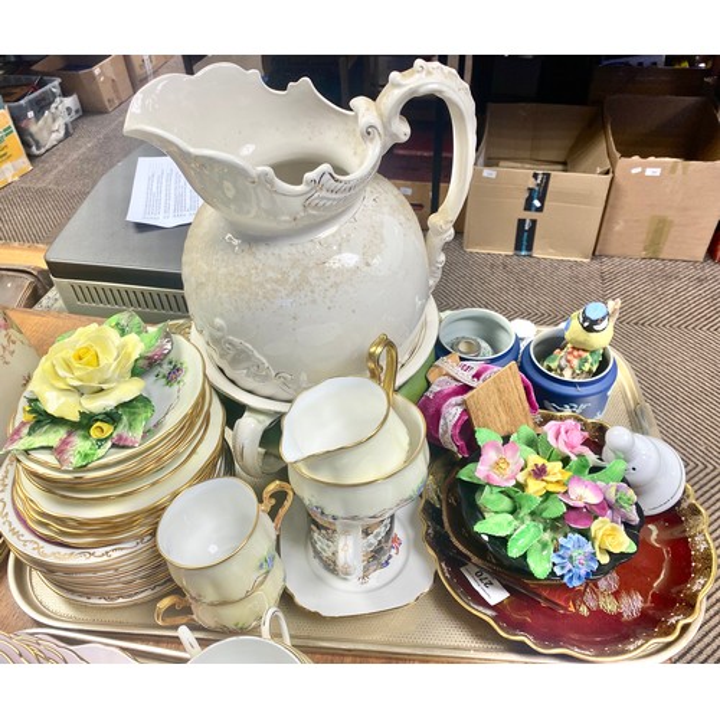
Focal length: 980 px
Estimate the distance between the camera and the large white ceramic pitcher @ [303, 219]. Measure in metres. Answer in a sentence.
That's 0.75 meters.

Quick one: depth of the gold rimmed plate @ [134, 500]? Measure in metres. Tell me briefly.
Estimated at 0.79 meters.

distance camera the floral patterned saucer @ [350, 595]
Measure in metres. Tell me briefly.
0.83 meters.

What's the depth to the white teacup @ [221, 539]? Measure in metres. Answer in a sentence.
I'd estimate 0.80 meters.

